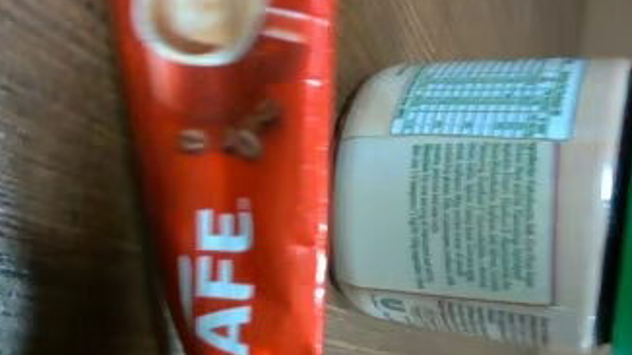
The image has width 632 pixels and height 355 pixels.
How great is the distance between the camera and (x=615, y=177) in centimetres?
12.3

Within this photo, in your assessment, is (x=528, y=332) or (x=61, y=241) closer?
(x=61, y=241)

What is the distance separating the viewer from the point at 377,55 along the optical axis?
0.174m

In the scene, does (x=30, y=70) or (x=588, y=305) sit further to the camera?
(x=588, y=305)

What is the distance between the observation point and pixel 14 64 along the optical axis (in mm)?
71

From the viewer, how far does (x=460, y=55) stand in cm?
25.2

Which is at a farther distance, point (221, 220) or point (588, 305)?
point (588, 305)

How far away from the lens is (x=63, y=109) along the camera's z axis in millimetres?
78

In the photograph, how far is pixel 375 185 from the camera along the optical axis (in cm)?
14.0

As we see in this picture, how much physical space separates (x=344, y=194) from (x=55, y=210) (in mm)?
78

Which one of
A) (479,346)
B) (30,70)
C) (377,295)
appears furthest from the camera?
(479,346)

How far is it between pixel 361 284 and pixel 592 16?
0.626m

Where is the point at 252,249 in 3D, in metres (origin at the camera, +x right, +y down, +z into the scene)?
(-0.008, 0.010, 0.082)

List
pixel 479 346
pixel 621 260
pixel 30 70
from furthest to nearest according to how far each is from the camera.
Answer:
pixel 479 346
pixel 621 260
pixel 30 70

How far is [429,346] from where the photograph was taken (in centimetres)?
24.4

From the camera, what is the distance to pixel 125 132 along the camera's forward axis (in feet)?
0.289

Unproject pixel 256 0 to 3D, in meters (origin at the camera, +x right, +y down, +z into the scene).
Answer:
(-0.008, -0.022, 0.081)

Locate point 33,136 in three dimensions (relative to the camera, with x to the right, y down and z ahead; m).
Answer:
(-0.034, -0.005, 0.074)

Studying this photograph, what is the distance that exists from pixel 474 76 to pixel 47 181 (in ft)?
0.326

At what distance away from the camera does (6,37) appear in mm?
70

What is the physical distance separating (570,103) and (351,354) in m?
0.085

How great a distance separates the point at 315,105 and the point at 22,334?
0.046m

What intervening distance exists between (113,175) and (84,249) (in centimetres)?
1.1
